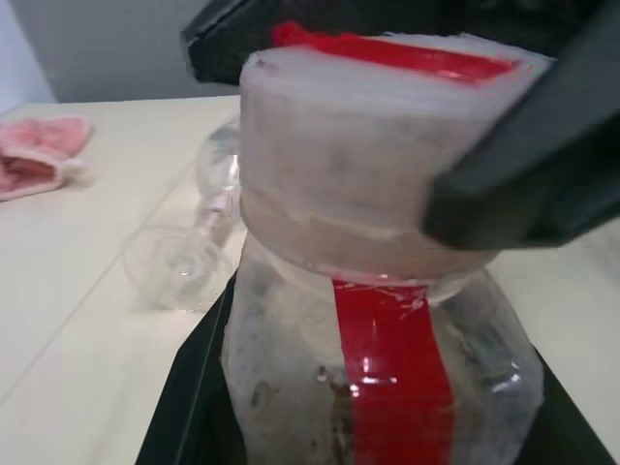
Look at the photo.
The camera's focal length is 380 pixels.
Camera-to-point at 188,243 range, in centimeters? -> 23.2 cm
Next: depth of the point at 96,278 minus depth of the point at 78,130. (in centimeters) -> -20.0 cm
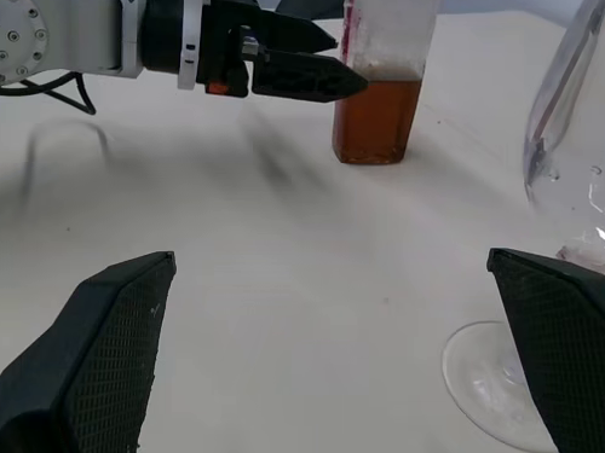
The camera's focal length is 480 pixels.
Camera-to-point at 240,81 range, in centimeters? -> 29.9 cm
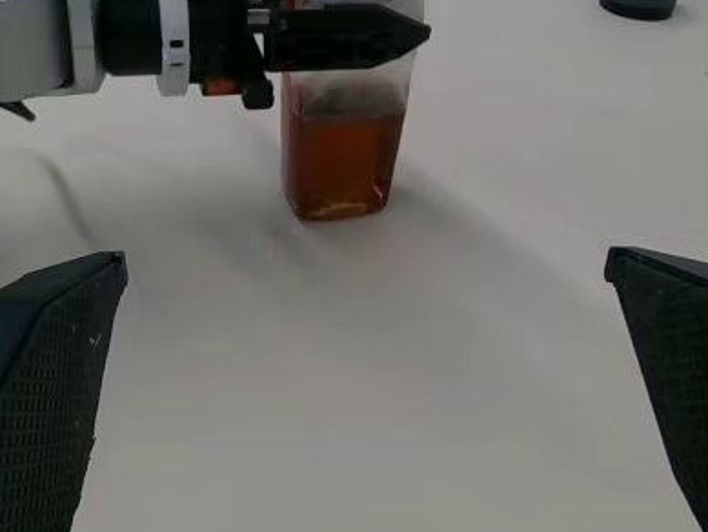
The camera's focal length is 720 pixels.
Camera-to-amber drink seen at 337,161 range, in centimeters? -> 34.0 cm
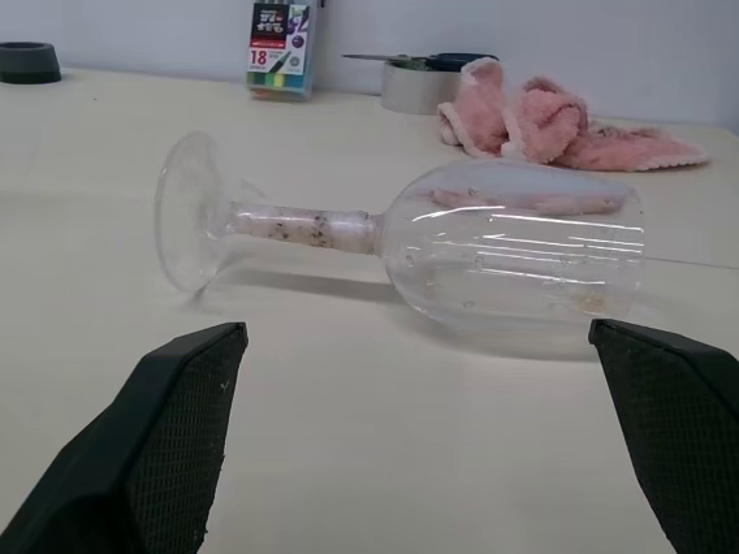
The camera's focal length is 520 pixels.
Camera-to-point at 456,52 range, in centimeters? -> 58.0 cm
